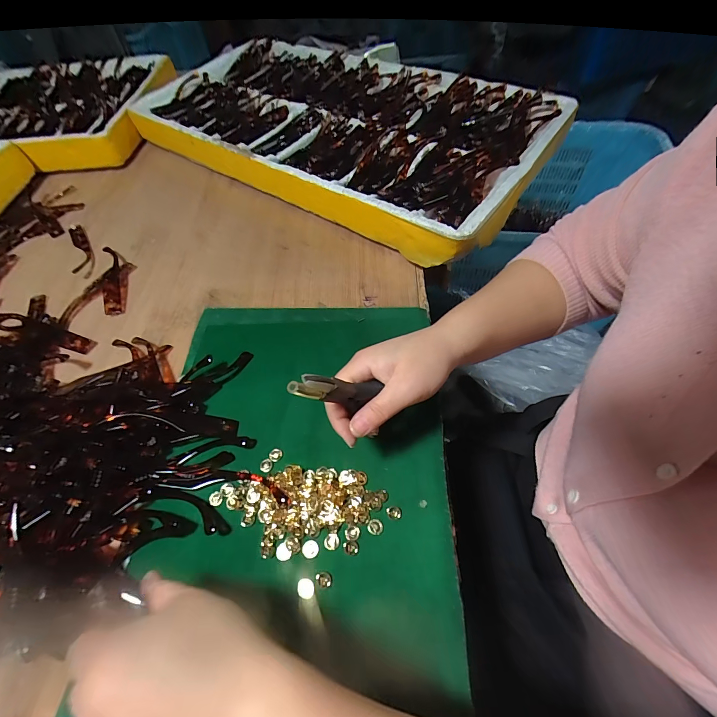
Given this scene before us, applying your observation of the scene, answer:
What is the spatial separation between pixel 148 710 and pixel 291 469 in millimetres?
174

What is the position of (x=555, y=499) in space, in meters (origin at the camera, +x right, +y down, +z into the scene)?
(0.178, 0.127, 0.310)

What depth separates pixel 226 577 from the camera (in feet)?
0.929

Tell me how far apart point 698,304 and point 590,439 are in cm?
10.5

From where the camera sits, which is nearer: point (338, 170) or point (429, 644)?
point (429, 644)

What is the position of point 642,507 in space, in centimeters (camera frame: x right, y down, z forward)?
(16.9, 8.8, 20.4)

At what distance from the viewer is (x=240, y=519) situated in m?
0.306

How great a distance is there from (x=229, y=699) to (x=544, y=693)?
318 millimetres

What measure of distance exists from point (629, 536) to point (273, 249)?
484 millimetres

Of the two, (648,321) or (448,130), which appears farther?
(448,130)

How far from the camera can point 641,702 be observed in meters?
0.270

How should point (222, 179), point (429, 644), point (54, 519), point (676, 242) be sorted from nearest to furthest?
1. point (676, 242)
2. point (429, 644)
3. point (54, 519)
4. point (222, 179)

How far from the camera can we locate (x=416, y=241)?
42.1 centimetres

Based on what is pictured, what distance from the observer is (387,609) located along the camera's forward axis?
0.262 meters

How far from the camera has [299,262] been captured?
473 millimetres

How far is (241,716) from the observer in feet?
0.506

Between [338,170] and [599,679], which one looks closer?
[599,679]

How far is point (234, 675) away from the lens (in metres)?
0.164

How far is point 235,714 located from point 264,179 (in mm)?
573

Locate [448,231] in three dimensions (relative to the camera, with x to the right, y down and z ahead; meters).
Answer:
(0.104, -0.146, 0.394)

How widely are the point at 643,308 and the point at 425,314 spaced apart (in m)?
0.217

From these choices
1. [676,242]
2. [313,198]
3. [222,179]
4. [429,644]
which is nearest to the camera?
[676,242]

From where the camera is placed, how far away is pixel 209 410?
372 mm
